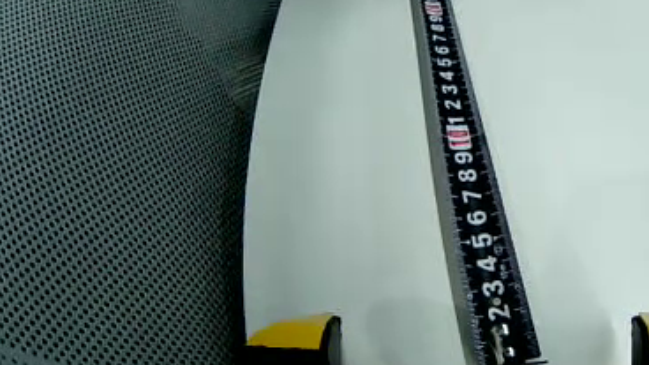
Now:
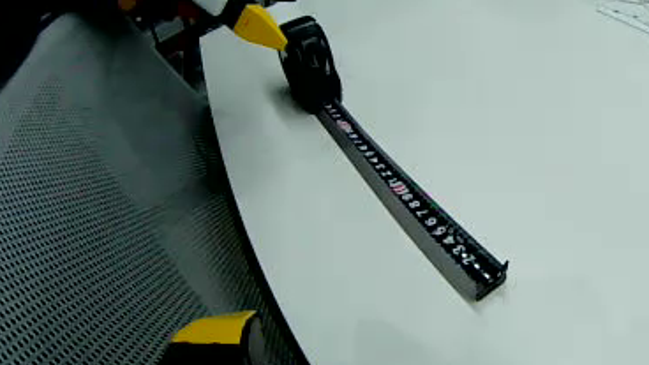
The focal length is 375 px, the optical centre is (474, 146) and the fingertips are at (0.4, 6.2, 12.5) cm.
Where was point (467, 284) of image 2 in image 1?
[476, 345]
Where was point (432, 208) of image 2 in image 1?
[489, 196]
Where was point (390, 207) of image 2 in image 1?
[434, 159]
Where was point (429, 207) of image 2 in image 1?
[486, 190]
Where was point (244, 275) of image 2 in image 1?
[234, 169]
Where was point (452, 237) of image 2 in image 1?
[494, 260]
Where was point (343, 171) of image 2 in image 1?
[407, 69]
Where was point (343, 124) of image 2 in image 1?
[432, 6]
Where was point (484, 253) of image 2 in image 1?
[524, 314]
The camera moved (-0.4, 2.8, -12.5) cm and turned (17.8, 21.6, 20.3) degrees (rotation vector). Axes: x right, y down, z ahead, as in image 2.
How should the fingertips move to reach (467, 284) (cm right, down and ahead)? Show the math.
In image 1: (476, 345)
Lens distortion: large, but it mostly cancels out here
Corrected for the turn = (476, 345) rotated by (-17.8, -21.6, -20.3) degrees = (430, 552)
Parallax in y = 552 − 284 = 268 px
Pixels from centre = 552 − 146 = 406 px
Depth = (focal length × move down − pixels from centre × move ahead) ÷ parallax = (375 × 2.8 − 406 × (-12.5)) ÷ 268 = (1050 − (-5075)) ÷ 268 = 6125 ÷ 268 = 22.9 cm
Right of the camera ≈ -0.4 cm
Down from the camera ≈ 8.8 cm
From the fingertips = (right, down, depth) − fingertips = (-0.4, 8.8, 22.9) − (0.4, 6.2, 12.5) = (-0.8, 2.6, 10.4) cm
Between the fingers? no
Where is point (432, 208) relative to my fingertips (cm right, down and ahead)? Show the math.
In image 1: (489, 196)
Lens distortion: small
Corrected for the turn = (489, 196) rotated by (-17.8, -21.6, -20.3) degrees = (382, 346)
Parallax in y = 346 − 208 = 138 px
Pixels from centre = 346 − 146 = 200 px
Depth = (focal length × move down − pixels from centre × move ahead) ÷ parallax = (375 × 2.8 − 200 × (-12.5)) ÷ 138 = (1050 − (-2500)) ÷ 138 = 3550 ÷ 138 = 25.7 cm
Right of the camera = (x − centre x) × depth ÷ focal length = (432 − 474) × 25.7 ÷ 375 = -2.9 cm
Down from the camera = (y − centre y) × depth ÷ focal length = (208 − 146) × 25.7 ÷ 375 = 4.2 cm
From the fingertips = (right, down, depth) − fingertips = (-2.9, 4.2, 25.7) − (0.4, 6.2, 12.5) = (-3.3, -2.0, 13.2) cm
Between the fingers? no
